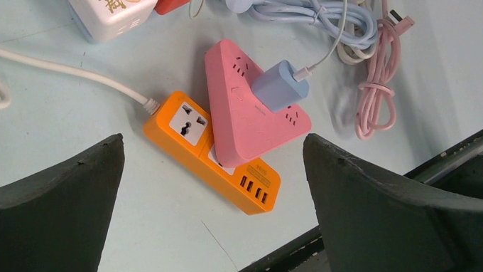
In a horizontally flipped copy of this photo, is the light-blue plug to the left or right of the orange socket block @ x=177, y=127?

Left.

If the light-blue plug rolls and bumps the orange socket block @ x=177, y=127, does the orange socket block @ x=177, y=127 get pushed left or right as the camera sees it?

Left.

